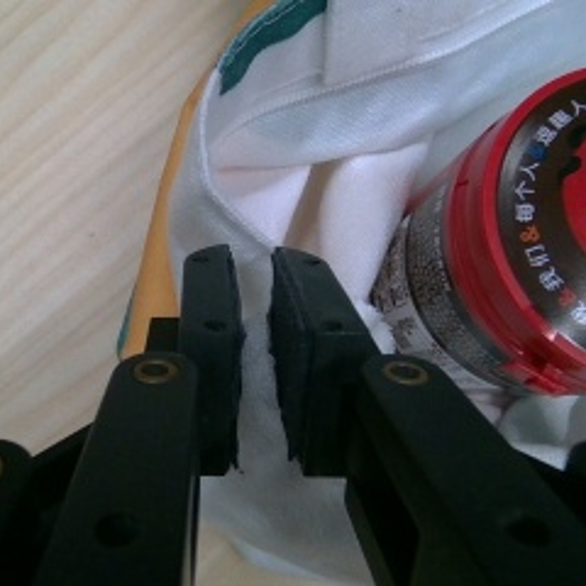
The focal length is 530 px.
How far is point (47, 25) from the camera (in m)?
0.186
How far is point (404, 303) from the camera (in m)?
0.120
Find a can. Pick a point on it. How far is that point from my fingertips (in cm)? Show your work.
Where the fingertips would meet: at (264, 302), depth ~ 11.2 cm
Can: at (553, 286), depth ~ 9.4 cm
Ahead = object depth - fingertip depth = 9.4 - 11.2 = -1.8 cm
Right of the fingertips ~ 5.0 cm
Down from the fingertips ~ -0.3 cm
Straight-line distance = sqrt(ahead**2 + right**2 + down**2) = sqrt((-1.8)**2 + 5.0**2 + (-0.3)**2) = 5.3 cm
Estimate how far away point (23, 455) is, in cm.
6.3
